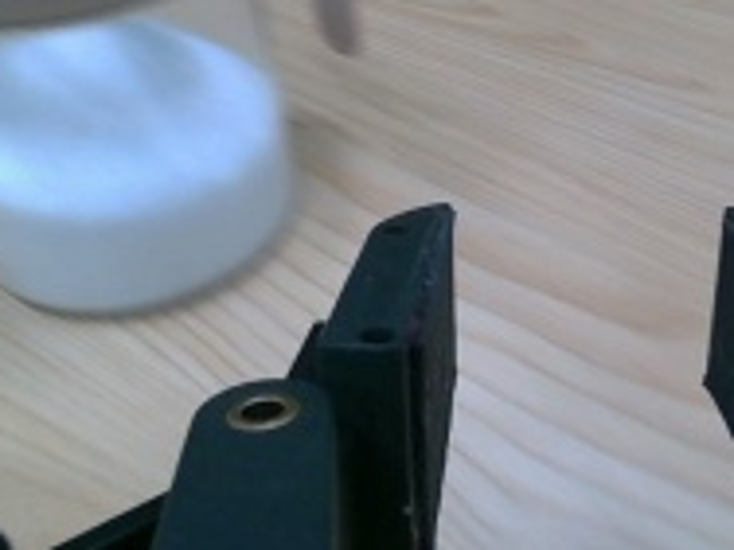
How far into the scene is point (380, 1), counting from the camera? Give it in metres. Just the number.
0.319
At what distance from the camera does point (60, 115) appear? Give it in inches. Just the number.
7.0
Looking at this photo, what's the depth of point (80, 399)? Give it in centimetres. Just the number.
19.4
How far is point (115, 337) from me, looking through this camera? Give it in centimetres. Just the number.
20.7
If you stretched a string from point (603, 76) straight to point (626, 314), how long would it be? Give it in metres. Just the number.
0.109
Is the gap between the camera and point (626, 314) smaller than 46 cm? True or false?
True.
